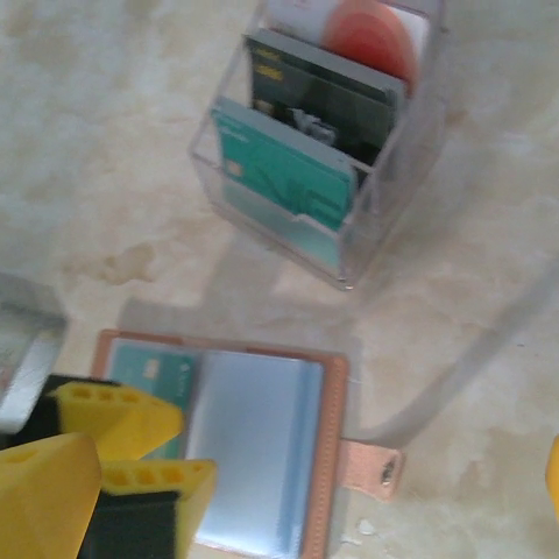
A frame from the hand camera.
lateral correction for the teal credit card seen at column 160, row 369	left
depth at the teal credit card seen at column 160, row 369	264 mm
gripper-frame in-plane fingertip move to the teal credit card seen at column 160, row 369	93 mm to the left, 87 mm down
